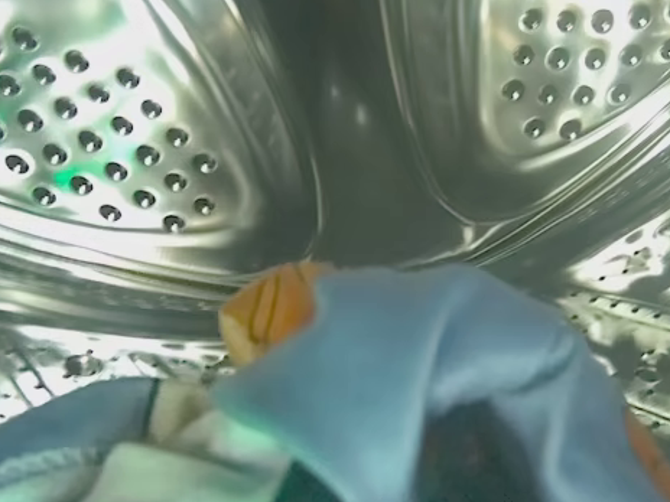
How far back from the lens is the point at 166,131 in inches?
11.0
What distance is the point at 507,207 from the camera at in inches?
12.0
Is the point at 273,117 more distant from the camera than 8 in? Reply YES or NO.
YES
